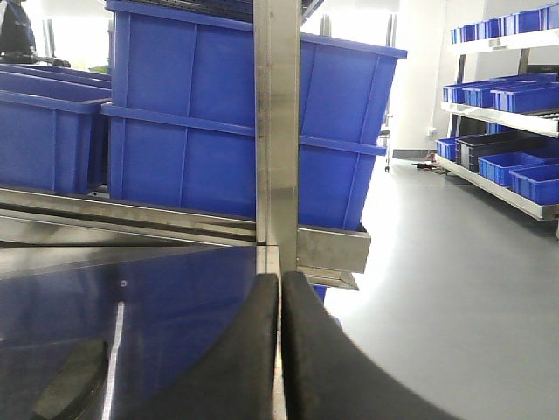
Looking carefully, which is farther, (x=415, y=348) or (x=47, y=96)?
(x=415, y=348)

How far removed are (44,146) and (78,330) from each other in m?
0.36

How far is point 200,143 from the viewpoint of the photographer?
708mm

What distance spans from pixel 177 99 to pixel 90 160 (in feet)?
0.61

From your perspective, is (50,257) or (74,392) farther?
(50,257)

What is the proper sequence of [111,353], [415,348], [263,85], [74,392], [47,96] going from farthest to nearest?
1. [415,348]
2. [47,96]
3. [263,85]
4. [111,353]
5. [74,392]

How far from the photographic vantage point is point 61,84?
877 mm

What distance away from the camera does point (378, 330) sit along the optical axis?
1762mm

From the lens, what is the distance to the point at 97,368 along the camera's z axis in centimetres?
36.8

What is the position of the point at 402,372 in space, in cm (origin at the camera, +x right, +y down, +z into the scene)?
(42.3, 61.8, 153.6)

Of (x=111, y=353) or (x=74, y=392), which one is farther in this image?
(x=111, y=353)

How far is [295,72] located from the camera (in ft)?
1.98

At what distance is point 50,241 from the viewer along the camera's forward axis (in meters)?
0.67

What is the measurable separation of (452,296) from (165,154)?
169.7 centimetres

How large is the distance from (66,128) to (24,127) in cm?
6.6

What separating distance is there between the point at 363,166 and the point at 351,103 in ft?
0.36

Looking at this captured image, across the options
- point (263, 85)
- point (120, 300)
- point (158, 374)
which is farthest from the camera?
point (263, 85)

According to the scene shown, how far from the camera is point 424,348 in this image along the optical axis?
5.433ft

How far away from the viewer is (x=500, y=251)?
2442 mm

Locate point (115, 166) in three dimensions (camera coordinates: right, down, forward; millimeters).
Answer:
(-276, -50, 718)

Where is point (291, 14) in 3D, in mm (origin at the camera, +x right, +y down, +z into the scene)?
(12, -244, 579)

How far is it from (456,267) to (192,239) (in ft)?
6.30

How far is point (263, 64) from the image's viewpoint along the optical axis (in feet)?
1.99
